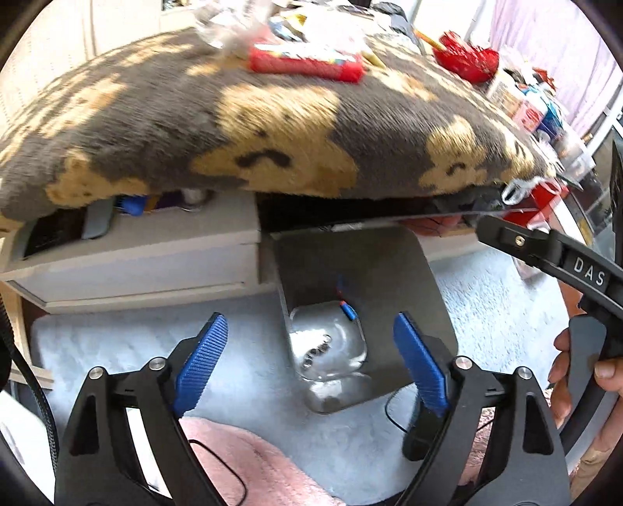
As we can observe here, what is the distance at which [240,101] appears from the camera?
0.125 meters

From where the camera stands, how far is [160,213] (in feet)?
0.851

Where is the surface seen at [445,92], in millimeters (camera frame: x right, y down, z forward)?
(175, -207, 228)

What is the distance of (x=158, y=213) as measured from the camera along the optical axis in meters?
0.259

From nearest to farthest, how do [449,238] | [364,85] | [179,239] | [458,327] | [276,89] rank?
[276,89], [364,85], [179,239], [458,327], [449,238]

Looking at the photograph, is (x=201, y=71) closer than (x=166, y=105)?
No

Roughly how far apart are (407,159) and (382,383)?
218 mm

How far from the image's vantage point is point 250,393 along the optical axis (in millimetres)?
372

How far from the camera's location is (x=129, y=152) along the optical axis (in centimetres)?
11.0

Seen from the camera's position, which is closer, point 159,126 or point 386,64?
point 159,126

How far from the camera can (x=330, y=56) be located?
145mm

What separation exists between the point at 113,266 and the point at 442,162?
431mm

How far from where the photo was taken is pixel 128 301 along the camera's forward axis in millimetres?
365

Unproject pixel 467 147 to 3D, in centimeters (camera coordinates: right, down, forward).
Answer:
(15.5, -10.3, 18.6)

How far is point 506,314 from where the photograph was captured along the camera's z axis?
0.550 m

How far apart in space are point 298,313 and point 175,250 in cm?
17.1

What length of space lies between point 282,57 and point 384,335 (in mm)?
278

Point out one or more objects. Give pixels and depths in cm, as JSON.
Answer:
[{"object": "blue foam dart", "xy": [347, 310], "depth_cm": 24.0}]
